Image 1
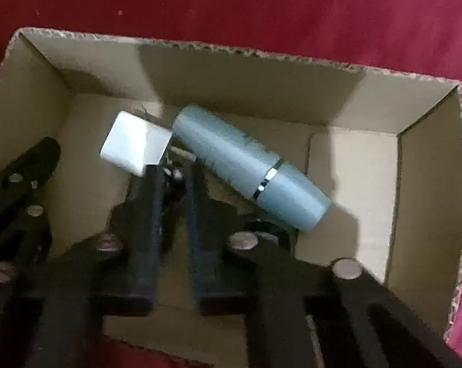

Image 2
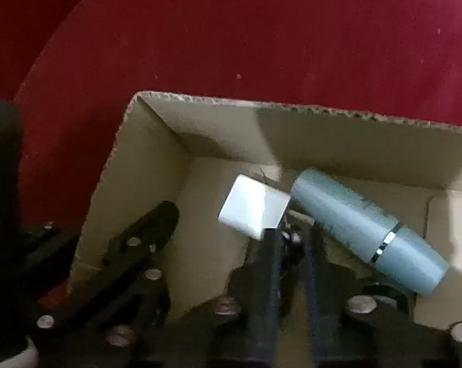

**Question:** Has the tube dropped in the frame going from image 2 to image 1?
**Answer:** no

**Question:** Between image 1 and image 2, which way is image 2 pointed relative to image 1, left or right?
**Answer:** left

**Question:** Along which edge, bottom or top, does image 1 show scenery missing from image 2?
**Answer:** bottom

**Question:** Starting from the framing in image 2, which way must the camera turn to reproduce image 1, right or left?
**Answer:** right

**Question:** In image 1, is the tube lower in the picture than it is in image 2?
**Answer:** no

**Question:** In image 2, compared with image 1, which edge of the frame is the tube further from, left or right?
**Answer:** left

